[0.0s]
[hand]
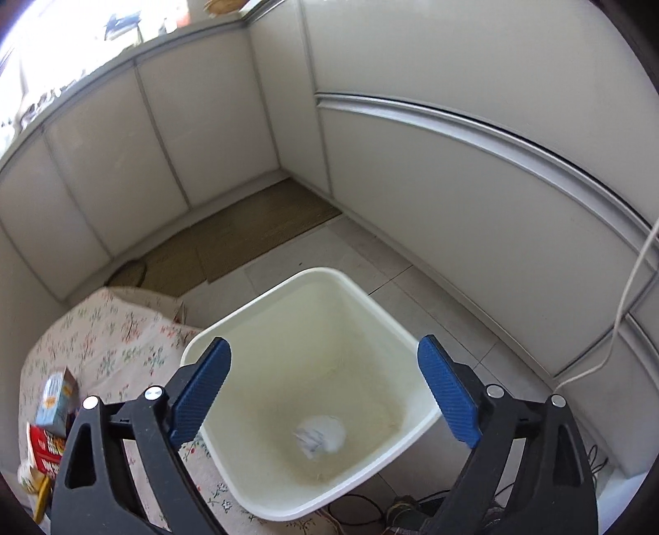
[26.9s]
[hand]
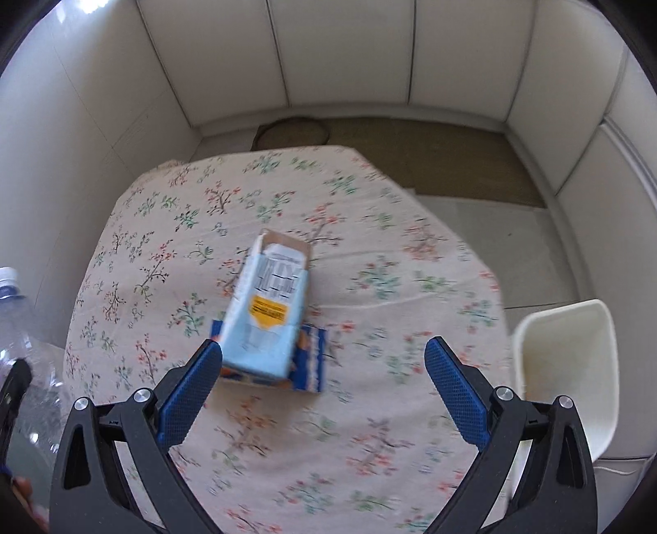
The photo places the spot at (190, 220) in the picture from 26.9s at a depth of 283mm.
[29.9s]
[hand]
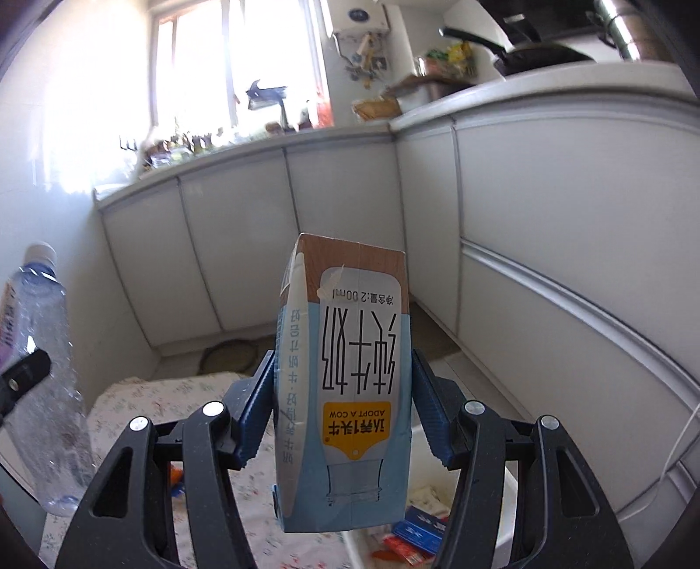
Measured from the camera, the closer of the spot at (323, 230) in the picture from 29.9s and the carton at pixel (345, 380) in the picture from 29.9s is the carton at pixel (345, 380) in the picture from 29.9s.
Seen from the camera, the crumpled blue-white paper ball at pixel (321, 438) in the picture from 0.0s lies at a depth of 372mm.
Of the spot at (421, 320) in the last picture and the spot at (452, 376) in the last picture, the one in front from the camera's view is the spot at (452, 376) in the last picture.
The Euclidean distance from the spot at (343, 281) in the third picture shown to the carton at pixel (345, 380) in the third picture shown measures 35mm.
